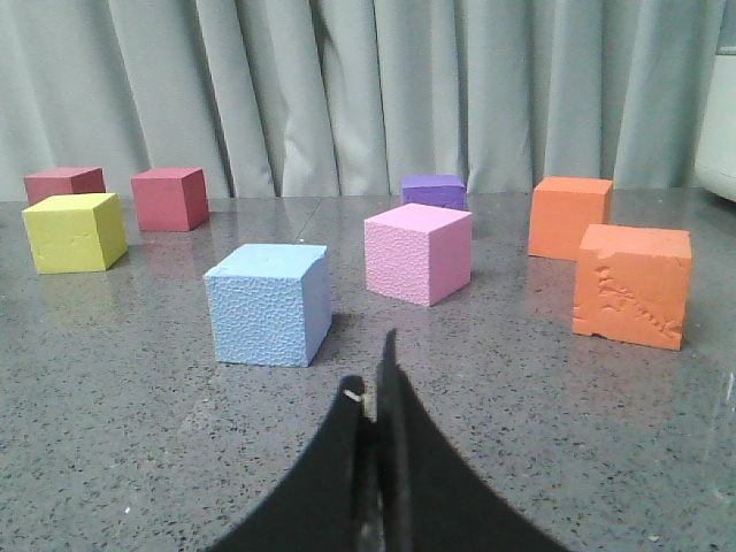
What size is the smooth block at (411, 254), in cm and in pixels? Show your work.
True size ≈ 8.4 cm
Edges: (365, 254), (470, 254)
Size in pixels = 470 - 365 = 105 px
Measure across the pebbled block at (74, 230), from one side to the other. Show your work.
True size ≈ 7.4 cm
Edges: (72, 194), (78, 271)
Size in pixels = sqrt((78 - 72)^2 + (271 - 194)^2) = 77 px
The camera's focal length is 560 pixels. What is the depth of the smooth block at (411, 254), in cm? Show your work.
Depth = focal length * true size / size in pixels = 560 * 8.4 / 105 = 44.8 cm
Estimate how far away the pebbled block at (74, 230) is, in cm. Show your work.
Depth = focal length * true size / size in pixels = 560 * 7.4 / 77 = 53.8 cm
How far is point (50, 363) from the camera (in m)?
0.363
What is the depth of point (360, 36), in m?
0.703
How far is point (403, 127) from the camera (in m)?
0.737
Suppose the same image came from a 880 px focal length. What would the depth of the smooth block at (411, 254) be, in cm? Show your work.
Depth = focal length * true size / size in pixels = 880 * 8.4 / 105 = 70.4 cm
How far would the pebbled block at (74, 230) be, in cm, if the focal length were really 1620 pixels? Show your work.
Depth = focal length * true size / size in pixels = 1620 * 7.4 / 77 = 155.7 cm
